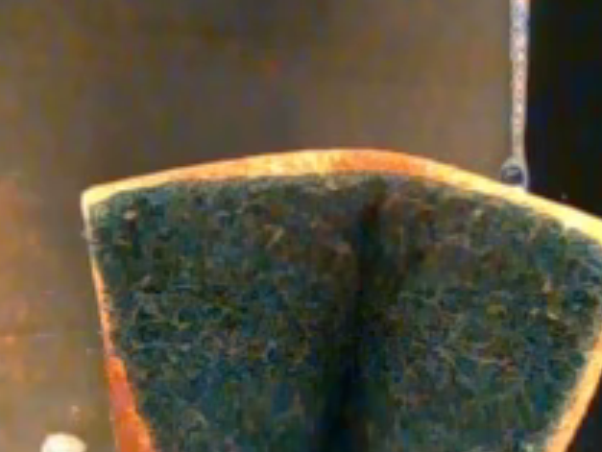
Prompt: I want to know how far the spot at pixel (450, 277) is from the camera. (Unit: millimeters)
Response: 85

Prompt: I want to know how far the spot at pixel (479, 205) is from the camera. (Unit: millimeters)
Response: 85

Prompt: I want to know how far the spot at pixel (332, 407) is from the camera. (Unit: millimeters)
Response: 87

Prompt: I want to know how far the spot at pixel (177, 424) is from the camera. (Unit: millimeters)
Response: 83

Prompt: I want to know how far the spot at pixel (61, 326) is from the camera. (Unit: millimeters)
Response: 200

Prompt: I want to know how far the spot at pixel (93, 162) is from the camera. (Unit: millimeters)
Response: 204

